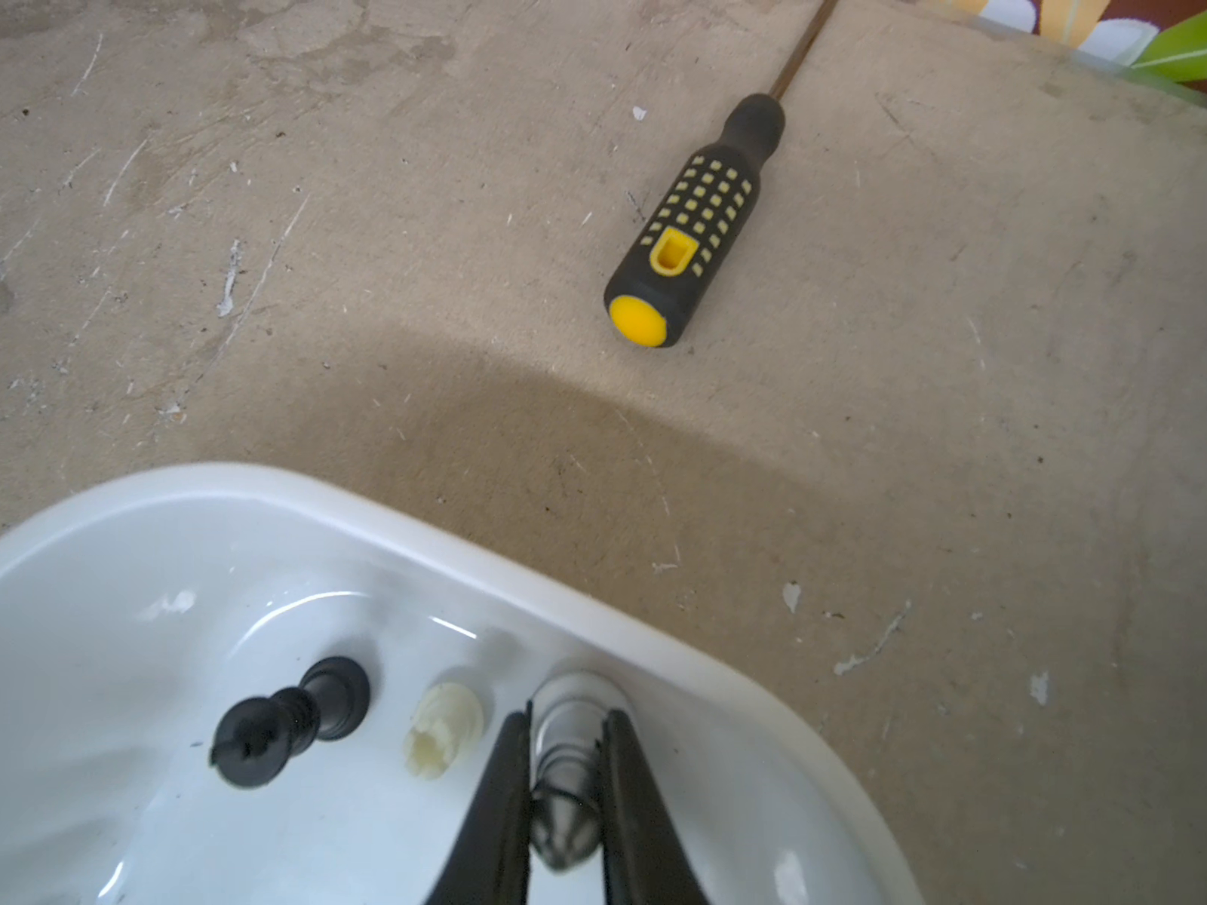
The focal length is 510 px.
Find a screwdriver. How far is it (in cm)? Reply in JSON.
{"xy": [667, 268], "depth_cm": 14.0}
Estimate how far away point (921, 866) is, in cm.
12.9
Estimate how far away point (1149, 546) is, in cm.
15.3
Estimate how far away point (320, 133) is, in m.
0.180
